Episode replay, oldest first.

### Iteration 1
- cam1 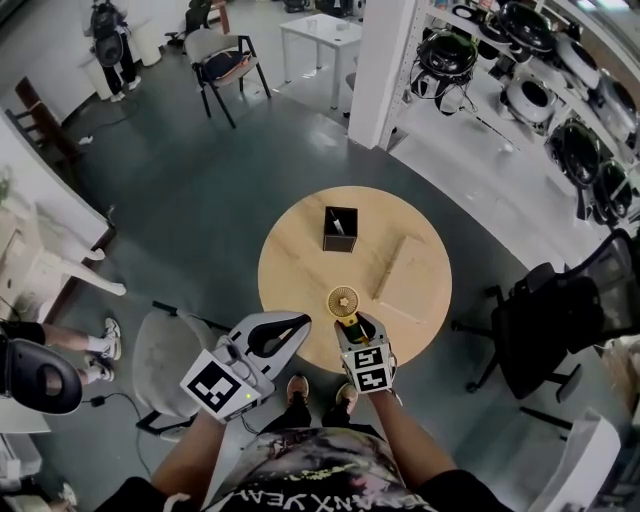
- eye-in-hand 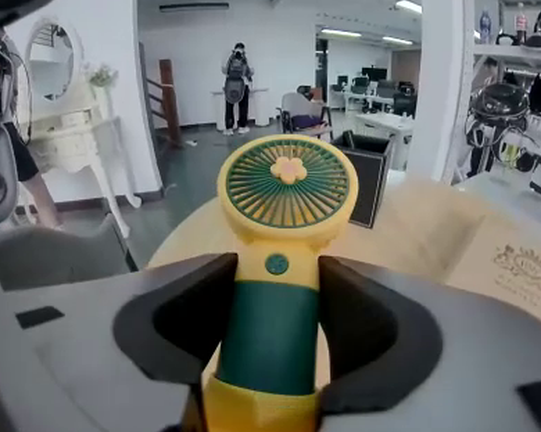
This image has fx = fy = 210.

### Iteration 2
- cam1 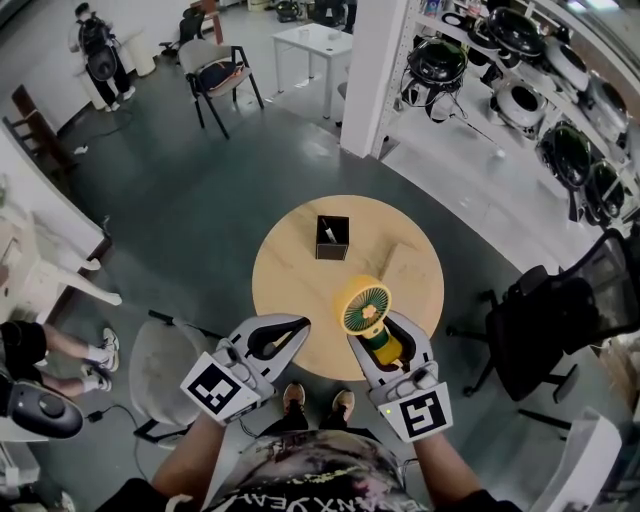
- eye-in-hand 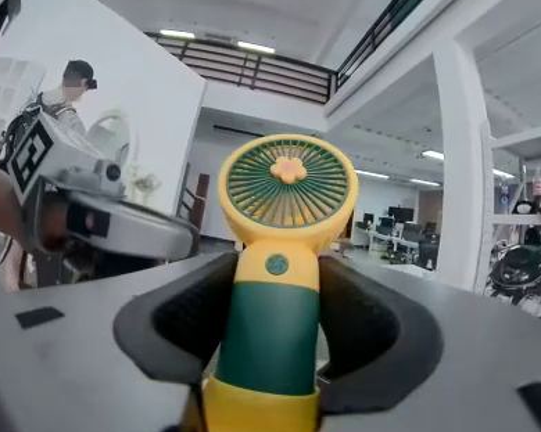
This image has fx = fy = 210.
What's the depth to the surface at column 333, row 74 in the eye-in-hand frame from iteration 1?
It's roughly 3.93 m from the lens.

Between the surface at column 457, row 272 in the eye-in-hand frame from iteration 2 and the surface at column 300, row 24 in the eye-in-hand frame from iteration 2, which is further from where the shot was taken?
The surface at column 300, row 24 in the eye-in-hand frame from iteration 2 is farther.

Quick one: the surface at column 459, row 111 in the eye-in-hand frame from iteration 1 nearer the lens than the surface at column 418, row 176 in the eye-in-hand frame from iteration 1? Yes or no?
No

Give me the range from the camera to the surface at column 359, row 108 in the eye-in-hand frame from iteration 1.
4.49 m, roughly.

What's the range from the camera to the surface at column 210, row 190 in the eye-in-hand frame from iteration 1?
1.96 m, roughly.

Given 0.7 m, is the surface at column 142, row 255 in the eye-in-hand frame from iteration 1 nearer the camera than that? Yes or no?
No

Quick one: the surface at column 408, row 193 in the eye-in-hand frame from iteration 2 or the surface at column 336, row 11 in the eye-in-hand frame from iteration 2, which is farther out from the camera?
My answer is the surface at column 408, row 193 in the eye-in-hand frame from iteration 2.

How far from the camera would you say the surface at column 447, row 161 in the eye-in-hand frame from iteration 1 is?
Somewhere near 1.04 m.

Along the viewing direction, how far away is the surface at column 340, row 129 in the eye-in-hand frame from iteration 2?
3.10 m, roughly.

